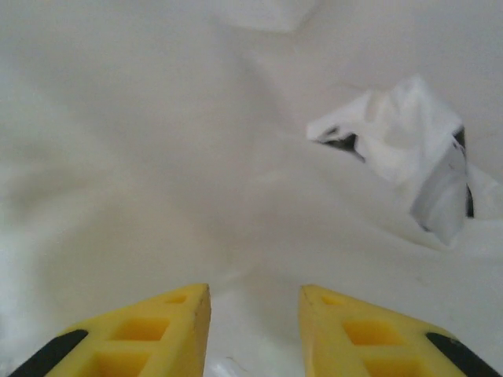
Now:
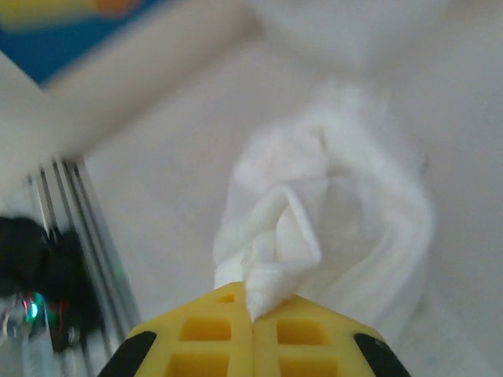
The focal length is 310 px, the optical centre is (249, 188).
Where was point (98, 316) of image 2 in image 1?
moved
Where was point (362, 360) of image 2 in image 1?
on the gripper
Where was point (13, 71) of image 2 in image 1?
out of view
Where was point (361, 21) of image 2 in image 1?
out of view
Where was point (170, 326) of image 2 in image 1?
on the gripper
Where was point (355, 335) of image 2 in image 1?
on the gripper
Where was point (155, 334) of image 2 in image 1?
on the gripper
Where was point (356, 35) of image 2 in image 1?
out of view
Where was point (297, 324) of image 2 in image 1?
on the gripper
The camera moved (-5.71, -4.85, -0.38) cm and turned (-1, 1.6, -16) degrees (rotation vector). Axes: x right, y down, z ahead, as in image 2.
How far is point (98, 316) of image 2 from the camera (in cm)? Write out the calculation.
Match in image 1: it moved, so can't triangulate
Depth by eye ≈ 40.8 cm
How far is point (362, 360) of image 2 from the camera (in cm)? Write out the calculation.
Match in image 1: it moves with the camera, so can't triangulate
Depth by eye ≈ 5.5 cm
